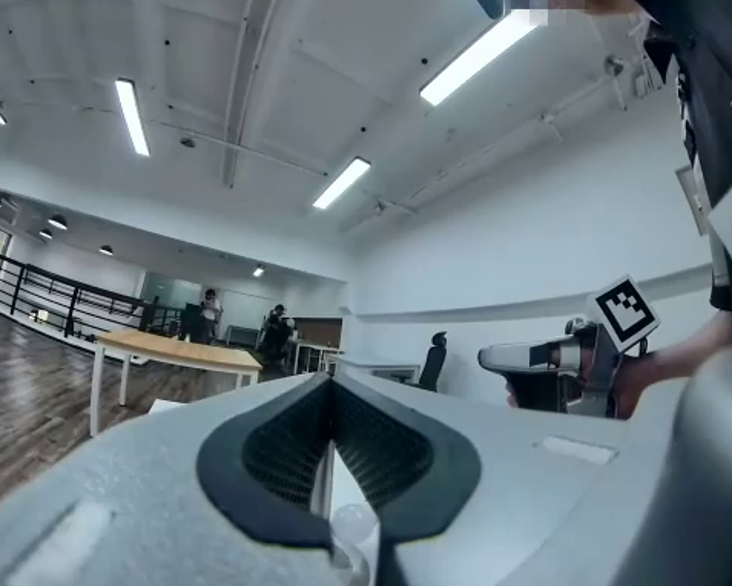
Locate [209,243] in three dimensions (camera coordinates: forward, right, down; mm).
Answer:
(3113, -2505, -757)

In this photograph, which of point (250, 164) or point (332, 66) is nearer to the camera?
point (332, 66)

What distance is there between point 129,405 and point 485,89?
4379 mm

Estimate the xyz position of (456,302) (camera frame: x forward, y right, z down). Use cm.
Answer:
(273.3, 107.1, 13.1)

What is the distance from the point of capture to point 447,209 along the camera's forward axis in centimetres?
295.4

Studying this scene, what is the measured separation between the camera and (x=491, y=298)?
2.382 metres

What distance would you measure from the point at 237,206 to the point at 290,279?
2.428 metres

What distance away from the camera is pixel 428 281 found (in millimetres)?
3110

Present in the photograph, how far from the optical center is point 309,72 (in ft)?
5.229

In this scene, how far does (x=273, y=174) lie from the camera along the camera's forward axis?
3084mm

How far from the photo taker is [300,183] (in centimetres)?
330.6

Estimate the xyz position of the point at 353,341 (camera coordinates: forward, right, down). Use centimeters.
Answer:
(438.2, -21.9, 91.8)

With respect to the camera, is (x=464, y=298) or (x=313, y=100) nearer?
(x=313, y=100)

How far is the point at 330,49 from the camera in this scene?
4.497 ft

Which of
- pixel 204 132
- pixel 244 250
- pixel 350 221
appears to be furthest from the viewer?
pixel 350 221

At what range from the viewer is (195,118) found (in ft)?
6.582

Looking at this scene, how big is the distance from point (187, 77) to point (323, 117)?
5.631 feet

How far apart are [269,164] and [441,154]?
95.03 inches

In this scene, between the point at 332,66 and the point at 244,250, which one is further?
the point at 244,250

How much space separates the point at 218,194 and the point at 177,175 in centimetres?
82.9

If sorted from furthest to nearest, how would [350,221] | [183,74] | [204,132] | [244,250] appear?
[350,221] → [244,250] → [204,132] → [183,74]

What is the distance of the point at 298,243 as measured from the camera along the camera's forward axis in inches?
157.85

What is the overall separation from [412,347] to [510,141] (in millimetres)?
2781
